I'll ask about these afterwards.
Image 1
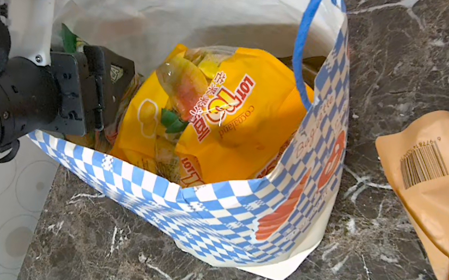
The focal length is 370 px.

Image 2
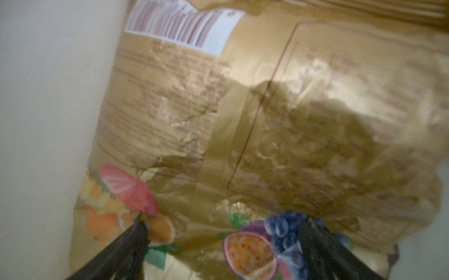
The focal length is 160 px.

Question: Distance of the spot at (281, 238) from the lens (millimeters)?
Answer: 78

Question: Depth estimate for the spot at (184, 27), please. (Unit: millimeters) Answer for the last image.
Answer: 71

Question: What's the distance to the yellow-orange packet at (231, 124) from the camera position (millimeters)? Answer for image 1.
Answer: 303

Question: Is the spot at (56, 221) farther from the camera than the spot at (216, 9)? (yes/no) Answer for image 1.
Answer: yes

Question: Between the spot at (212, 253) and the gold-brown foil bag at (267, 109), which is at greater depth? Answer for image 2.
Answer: spot at (212, 253)

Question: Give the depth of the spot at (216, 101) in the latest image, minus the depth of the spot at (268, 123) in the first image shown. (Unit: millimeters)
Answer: -237

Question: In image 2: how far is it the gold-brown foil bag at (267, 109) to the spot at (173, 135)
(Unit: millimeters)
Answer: 44

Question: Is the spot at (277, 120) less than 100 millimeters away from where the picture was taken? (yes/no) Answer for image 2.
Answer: yes

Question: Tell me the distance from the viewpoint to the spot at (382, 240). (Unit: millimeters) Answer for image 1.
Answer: 386

